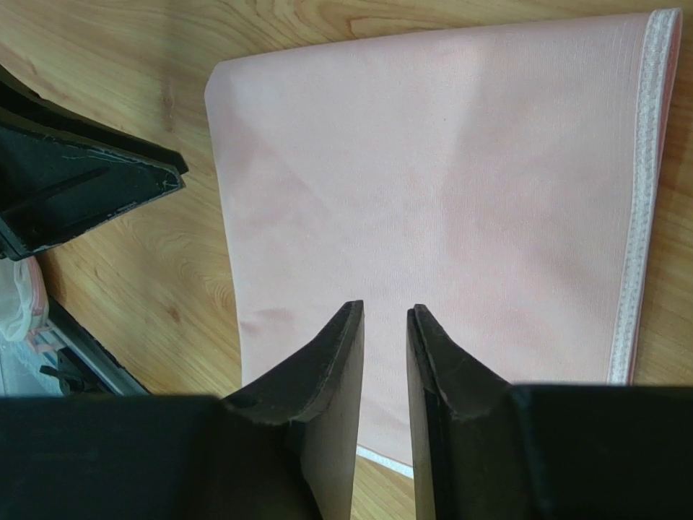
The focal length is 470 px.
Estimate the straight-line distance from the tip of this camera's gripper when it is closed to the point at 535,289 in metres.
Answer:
0.10

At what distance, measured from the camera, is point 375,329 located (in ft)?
0.90

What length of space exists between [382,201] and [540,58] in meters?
0.10

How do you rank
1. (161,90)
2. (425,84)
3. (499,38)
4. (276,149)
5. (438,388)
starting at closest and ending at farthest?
(438,388), (499,38), (425,84), (276,149), (161,90)

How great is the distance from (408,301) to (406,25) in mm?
139

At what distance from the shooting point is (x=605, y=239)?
0.18 m

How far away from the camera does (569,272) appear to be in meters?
0.20

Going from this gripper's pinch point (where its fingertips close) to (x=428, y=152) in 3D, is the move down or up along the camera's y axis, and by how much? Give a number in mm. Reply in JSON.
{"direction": "up", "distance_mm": 69}

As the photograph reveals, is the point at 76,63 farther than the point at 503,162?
Yes

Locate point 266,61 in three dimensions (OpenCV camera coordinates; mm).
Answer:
(-46, -117, 276)

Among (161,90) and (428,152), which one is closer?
(428,152)

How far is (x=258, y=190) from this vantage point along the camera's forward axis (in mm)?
309

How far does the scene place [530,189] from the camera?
19.9 cm

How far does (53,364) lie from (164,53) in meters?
0.43

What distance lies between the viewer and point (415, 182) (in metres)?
0.23

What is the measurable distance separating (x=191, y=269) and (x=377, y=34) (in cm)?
23.7

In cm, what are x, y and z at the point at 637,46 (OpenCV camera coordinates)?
(10.7, -7.9, 16.2)

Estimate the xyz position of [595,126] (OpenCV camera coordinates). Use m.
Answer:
(0.099, -0.053, 0.176)

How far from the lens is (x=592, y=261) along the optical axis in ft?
0.62

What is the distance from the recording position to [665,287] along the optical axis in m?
0.17

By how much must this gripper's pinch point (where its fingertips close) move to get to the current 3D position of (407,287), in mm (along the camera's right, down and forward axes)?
(22, -2, 104)

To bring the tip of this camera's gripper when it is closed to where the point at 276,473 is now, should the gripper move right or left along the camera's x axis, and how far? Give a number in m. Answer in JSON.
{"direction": "left", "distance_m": 0.020}

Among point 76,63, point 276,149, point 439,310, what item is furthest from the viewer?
point 76,63

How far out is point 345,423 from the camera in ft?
0.32

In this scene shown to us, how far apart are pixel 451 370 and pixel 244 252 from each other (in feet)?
0.86

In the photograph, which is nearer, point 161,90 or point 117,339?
point 161,90

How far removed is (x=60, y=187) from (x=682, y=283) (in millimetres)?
285
